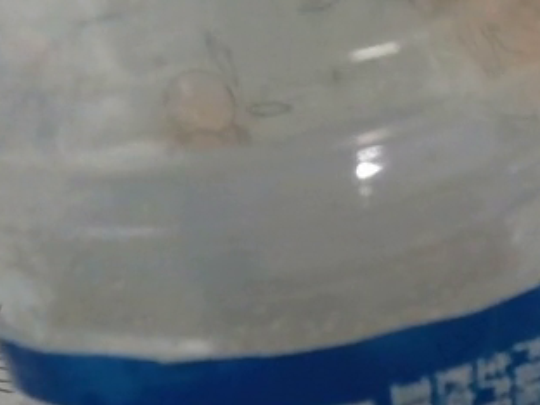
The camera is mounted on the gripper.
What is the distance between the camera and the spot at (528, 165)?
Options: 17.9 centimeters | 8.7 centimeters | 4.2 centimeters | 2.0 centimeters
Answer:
8.7 centimeters
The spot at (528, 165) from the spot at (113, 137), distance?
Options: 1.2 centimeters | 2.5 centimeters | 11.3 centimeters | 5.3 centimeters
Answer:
5.3 centimeters
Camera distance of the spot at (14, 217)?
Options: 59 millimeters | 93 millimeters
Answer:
93 millimeters
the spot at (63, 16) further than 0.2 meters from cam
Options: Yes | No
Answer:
No
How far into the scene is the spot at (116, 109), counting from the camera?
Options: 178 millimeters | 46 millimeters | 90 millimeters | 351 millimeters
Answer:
90 millimeters
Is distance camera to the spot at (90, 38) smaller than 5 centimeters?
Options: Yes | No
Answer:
No
